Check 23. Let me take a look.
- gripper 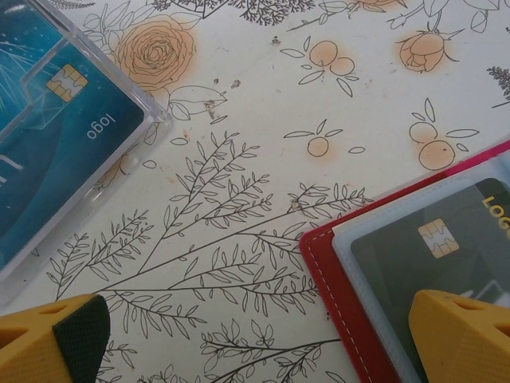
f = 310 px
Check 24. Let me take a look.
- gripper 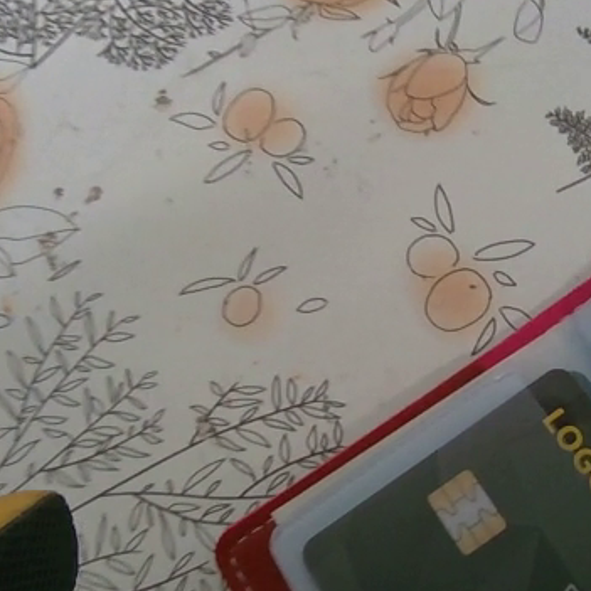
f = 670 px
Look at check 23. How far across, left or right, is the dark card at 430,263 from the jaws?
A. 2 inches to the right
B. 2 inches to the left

A

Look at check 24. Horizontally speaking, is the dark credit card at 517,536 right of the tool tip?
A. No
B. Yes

B

